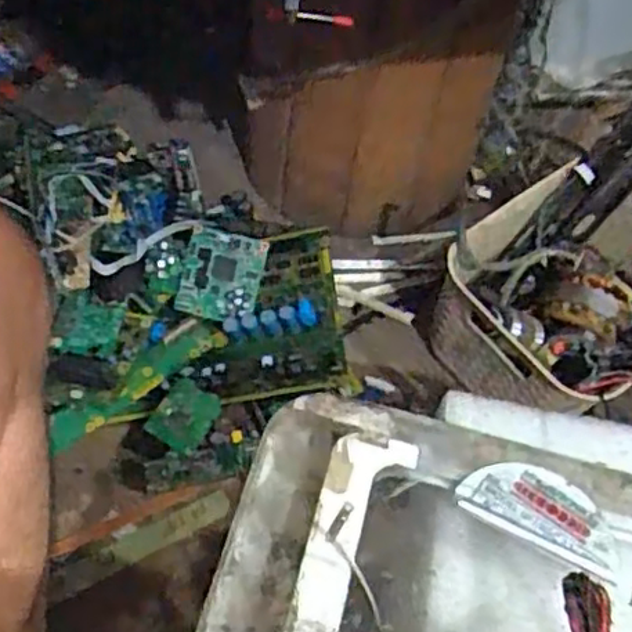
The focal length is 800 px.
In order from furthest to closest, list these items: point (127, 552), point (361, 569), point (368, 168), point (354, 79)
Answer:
1. point (368, 168)
2. point (354, 79)
3. point (127, 552)
4. point (361, 569)

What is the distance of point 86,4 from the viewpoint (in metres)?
1.254

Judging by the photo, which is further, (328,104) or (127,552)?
(328,104)

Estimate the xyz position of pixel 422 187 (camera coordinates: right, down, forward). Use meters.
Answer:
(0.126, -0.155, 0.961)

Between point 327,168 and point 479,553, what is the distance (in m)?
0.588

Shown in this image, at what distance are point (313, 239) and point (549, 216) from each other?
25.4 cm

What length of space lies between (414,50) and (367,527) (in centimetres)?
54.6

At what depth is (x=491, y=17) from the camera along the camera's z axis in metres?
0.802

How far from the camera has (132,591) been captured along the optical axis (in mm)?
725

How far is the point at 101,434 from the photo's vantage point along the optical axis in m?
0.835

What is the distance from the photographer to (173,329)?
836 millimetres

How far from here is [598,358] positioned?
0.783m

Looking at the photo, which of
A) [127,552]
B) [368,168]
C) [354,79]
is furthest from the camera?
[368,168]

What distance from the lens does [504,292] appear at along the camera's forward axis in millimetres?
817

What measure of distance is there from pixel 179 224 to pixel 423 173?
299mm

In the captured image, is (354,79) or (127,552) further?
(354,79)

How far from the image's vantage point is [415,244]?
101.3 cm

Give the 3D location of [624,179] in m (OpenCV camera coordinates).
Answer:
(0.331, -0.150, 0.885)

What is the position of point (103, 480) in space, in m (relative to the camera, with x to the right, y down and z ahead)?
(-0.216, 0.166, 0.802)

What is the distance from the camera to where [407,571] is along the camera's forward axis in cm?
42.4

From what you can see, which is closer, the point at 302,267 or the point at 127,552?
the point at 127,552

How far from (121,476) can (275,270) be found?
0.887 feet

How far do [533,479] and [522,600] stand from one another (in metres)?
0.068
